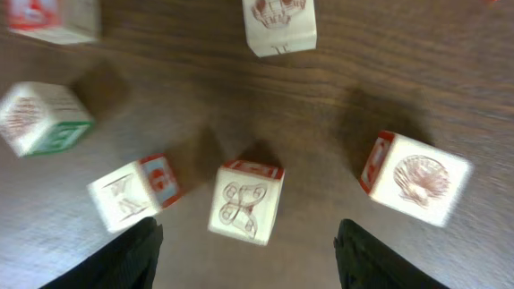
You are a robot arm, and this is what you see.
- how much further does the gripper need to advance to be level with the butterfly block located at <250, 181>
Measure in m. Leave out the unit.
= 0.048
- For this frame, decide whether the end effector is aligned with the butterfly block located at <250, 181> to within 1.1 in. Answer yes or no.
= yes
